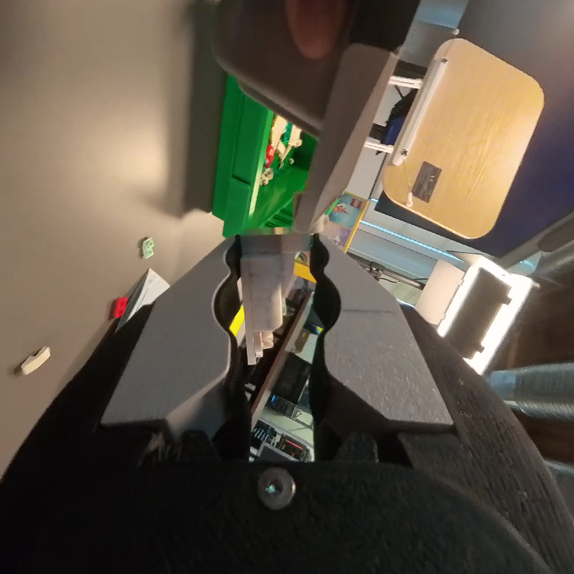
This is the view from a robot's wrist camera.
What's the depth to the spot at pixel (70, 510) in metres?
0.053 m
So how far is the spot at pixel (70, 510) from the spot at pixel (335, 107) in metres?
0.111 m
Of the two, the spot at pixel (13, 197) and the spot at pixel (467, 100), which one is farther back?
The spot at pixel (467, 100)
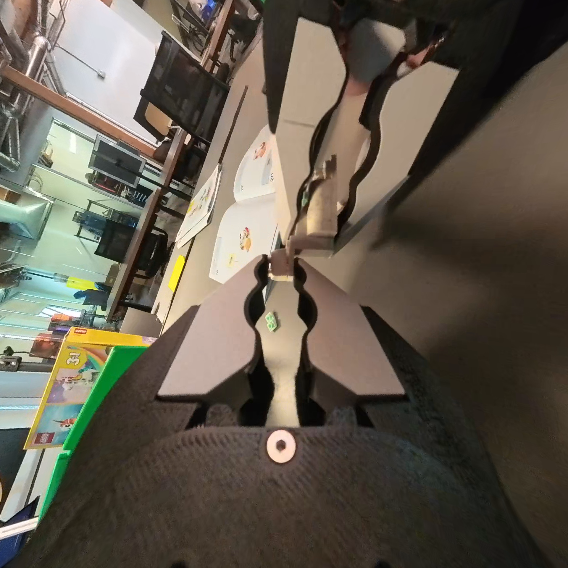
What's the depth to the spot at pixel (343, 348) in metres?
0.077 m
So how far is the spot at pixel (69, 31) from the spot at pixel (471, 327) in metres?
8.127 m
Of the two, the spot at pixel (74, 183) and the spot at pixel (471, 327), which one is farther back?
The spot at pixel (74, 183)
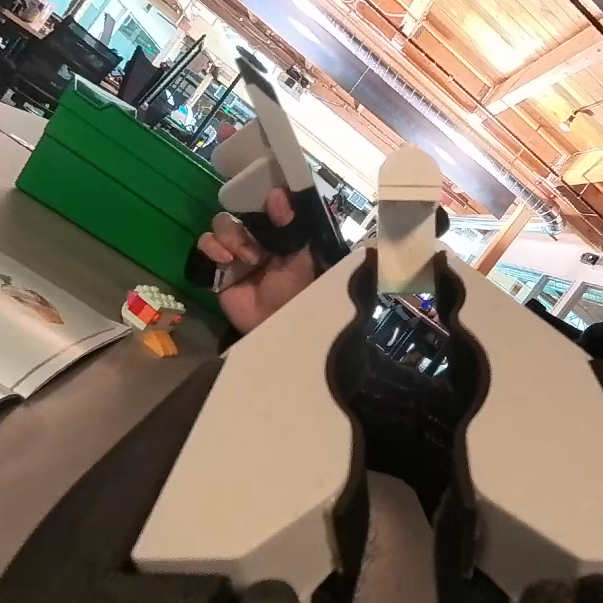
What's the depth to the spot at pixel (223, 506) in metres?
0.073 m
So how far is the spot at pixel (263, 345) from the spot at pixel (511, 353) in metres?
0.045 m
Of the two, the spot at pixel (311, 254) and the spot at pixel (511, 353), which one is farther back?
The spot at pixel (311, 254)
